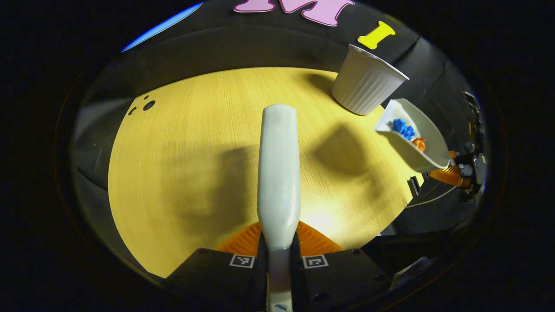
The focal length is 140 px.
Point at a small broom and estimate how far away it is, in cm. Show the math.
Pixel: (279, 173)
Edge pixels: (257, 207), (300, 207)
Size in pixels = 300 - 257 = 43 px
Actual size ≈ 3.4 cm
Distance = focal length × actual size / size in pixels = 140 × 3.4 / 43 = 11.1 cm
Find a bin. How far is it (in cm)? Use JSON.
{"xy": [366, 82], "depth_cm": 25.4}
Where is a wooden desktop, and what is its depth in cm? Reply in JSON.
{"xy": [182, 164], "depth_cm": 22.8}
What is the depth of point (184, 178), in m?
0.218
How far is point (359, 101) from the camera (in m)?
0.318
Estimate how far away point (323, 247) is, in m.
0.083
